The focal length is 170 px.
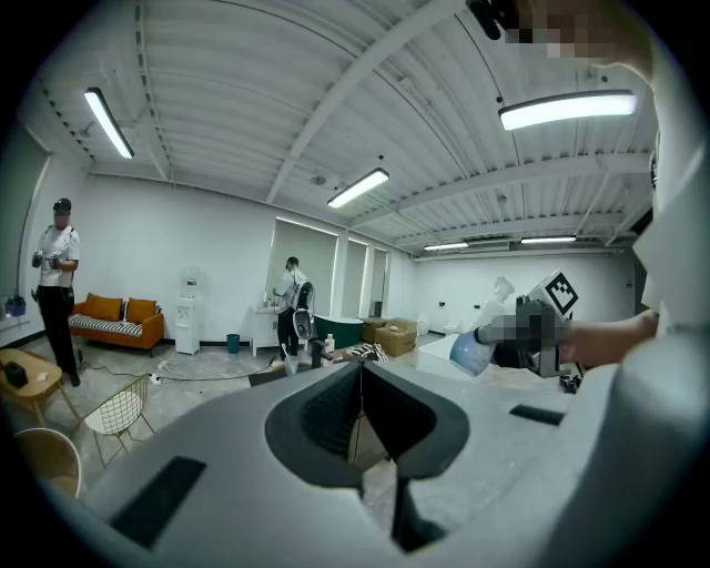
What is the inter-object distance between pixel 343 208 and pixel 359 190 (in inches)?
50.40

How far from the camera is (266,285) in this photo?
2.930 meters

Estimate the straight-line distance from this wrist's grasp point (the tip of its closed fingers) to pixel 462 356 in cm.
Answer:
18.9

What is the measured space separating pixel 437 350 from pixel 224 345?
3.372 meters

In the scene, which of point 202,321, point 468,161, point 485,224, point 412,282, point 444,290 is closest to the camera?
point 468,161

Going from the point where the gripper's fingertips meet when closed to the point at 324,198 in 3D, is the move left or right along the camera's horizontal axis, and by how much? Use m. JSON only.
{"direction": "left", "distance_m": 0.584}

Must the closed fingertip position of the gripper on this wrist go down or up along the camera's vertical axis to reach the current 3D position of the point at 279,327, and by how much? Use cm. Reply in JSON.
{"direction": "down", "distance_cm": 63.5}

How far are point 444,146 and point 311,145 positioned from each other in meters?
1.481

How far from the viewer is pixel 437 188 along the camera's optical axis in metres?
2.125

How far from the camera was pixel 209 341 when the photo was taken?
2208mm

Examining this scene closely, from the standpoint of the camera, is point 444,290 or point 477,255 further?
point 444,290

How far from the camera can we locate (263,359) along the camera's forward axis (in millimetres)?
2253

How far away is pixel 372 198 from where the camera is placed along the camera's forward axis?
2.324 meters

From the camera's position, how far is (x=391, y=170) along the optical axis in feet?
6.363

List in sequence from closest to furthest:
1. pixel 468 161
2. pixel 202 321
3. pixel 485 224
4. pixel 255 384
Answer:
pixel 255 384 → pixel 468 161 → pixel 202 321 → pixel 485 224

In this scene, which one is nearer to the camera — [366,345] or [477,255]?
[366,345]

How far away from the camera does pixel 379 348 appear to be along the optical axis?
2.138 m

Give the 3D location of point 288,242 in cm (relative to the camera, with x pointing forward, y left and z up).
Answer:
(321.2, 136.2, 78.5)

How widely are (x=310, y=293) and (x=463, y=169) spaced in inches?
104.04

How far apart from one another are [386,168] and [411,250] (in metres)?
3.512

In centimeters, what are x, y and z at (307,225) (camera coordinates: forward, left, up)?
(343.7, 104.3, 119.5)

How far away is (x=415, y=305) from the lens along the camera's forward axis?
18.375ft

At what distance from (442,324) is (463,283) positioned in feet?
4.659

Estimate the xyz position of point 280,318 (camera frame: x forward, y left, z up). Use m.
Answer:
(2.276, 1.104, -0.550)

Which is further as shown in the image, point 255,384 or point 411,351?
point 411,351

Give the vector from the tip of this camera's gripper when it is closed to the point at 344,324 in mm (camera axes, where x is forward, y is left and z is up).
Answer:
(3151, 244, -811)

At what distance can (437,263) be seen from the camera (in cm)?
502.8
